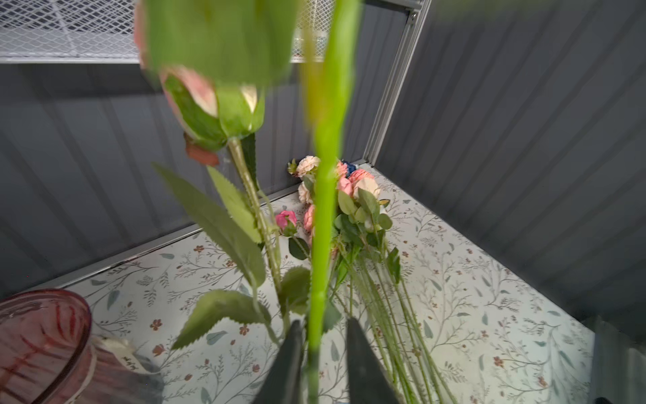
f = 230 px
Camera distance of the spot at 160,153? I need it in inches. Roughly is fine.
16 inches.
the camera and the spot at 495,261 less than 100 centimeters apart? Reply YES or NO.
YES.
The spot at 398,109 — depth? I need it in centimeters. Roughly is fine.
76 centimeters.
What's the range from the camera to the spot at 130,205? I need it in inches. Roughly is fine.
17 inches.
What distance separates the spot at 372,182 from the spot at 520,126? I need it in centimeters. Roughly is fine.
38 centimeters.
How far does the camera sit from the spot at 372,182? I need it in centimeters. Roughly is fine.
53 centimeters.
